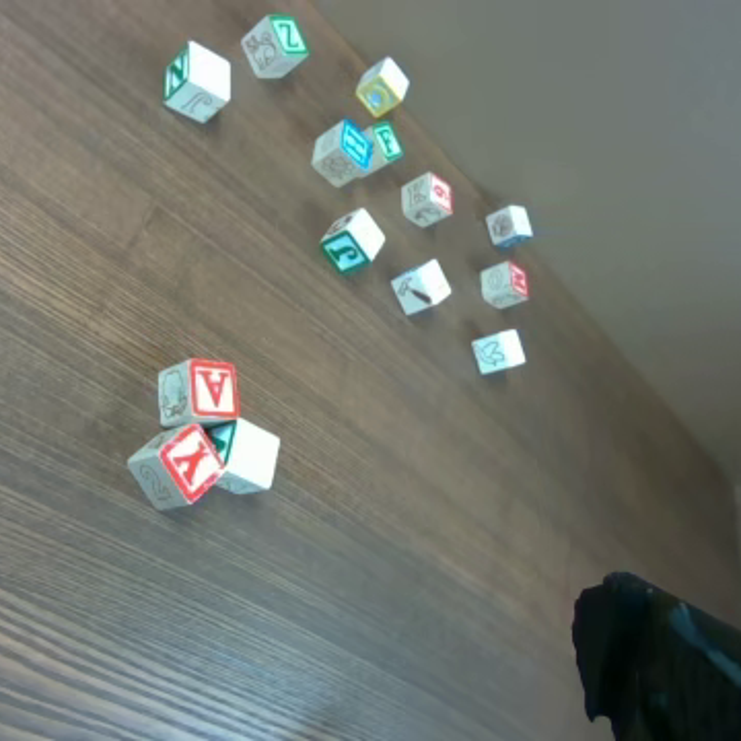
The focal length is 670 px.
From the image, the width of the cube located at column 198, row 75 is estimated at 4.2 cm.
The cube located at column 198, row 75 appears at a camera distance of 39.1 cm.
